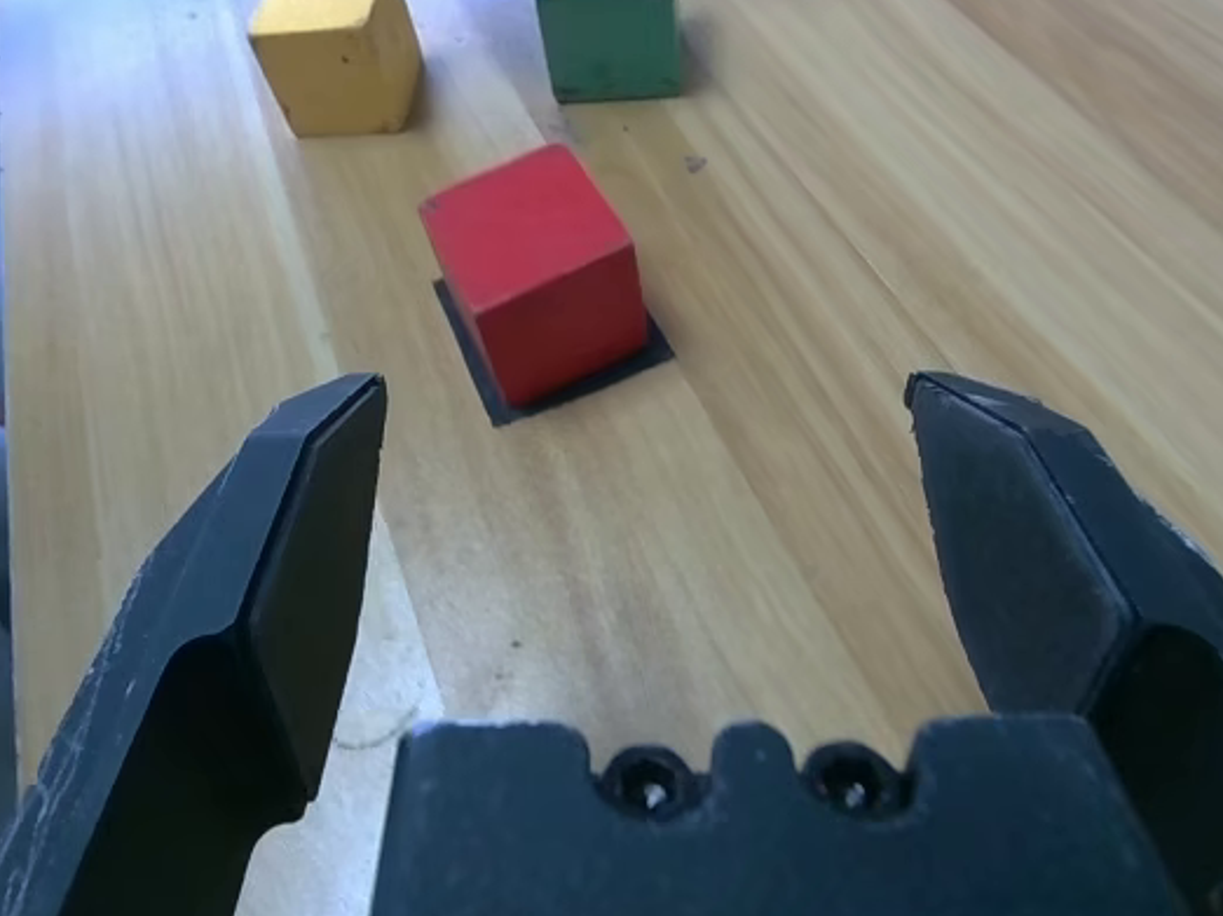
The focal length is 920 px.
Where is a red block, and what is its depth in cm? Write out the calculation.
Position in the image: (533, 249)
Edges: (493, 169), (591, 372)
Size in the image = √((591 − 493)² + (372 − 169)²) = 225 px
True size ≈ 5.4 cm
Depth = focal length × true size / size in the image = 920 × 5.4 / 225 = 22.1 cm
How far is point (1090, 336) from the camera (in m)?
0.22
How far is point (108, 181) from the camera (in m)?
0.30
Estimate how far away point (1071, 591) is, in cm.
8.2
